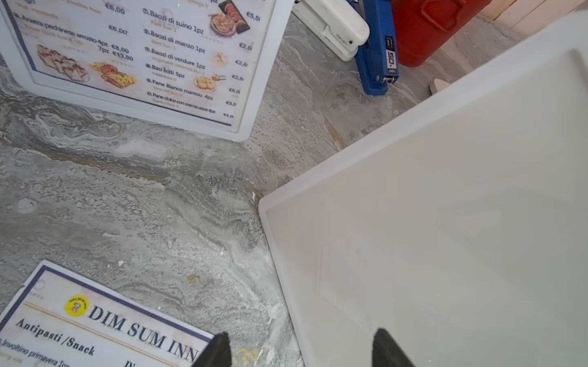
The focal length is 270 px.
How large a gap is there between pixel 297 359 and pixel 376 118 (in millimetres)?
250

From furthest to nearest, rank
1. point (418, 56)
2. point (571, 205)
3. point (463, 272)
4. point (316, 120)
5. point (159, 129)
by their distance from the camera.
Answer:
point (418, 56) → point (316, 120) → point (159, 129) → point (463, 272) → point (571, 205)

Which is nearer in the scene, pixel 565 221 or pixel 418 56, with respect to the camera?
pixel 565 221

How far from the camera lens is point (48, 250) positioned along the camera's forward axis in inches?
7.39

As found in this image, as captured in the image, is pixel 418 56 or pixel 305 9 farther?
pixel 418 56

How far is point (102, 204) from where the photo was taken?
20.5 centimetres

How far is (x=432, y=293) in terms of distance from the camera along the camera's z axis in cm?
13.6

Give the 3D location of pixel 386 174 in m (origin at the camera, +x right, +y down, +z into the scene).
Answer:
(0.050, -0.004, 0.145)

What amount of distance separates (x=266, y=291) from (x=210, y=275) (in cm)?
4.9

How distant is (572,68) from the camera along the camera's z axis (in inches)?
3.50

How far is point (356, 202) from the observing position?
0.163 metres

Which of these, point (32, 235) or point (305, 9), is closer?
point (32, 235)

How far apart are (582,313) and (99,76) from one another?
0.285 metres

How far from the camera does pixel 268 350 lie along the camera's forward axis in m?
0.219

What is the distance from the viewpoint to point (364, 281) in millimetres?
167

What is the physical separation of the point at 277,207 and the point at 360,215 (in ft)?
0.255

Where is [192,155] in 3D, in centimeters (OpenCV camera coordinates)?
(-8.7, -2.2, 23.8)

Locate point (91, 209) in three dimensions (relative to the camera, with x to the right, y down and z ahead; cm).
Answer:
(-14.7, 1.8, 20.2)

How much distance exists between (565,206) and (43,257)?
28.2cm

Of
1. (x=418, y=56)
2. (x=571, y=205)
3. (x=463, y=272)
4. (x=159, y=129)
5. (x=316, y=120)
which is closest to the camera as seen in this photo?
(x=571, y=205)

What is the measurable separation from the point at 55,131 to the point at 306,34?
9.99 inches

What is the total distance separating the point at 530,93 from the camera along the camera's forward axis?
9.7 cm

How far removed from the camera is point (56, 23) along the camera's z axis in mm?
167
